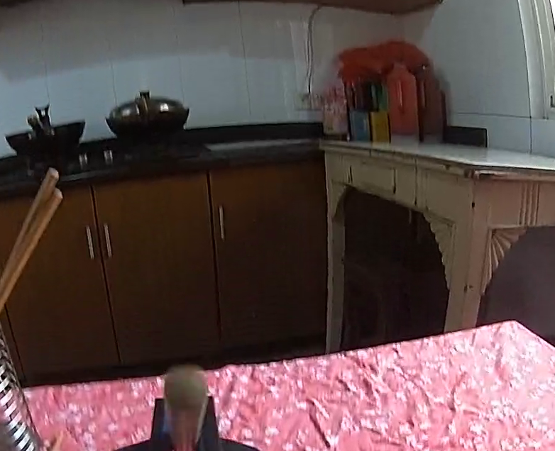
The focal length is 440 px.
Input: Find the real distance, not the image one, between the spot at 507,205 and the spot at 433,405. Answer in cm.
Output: 55.7 centimeters
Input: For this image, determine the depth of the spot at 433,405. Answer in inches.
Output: 14.9 inches
